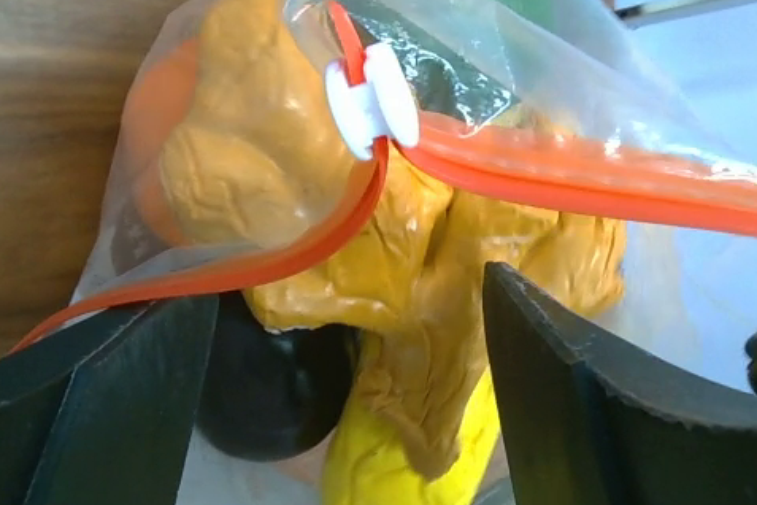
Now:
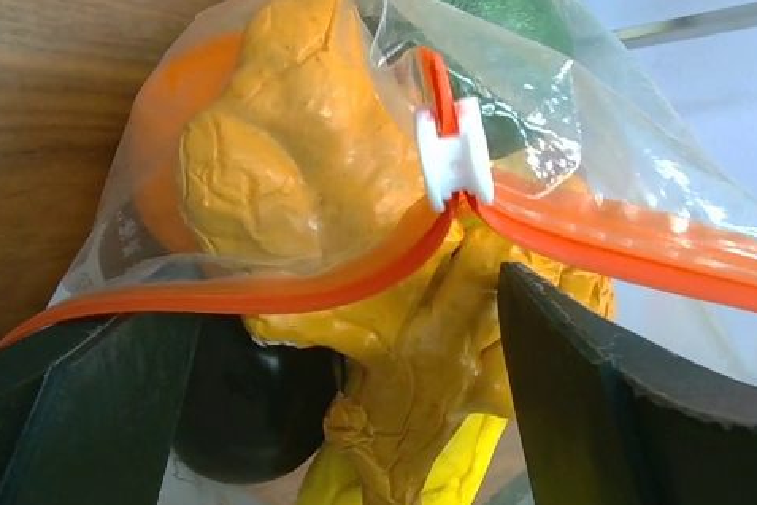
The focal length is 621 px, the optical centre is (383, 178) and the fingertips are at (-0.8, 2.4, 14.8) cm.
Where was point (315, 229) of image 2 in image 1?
[302, 217]
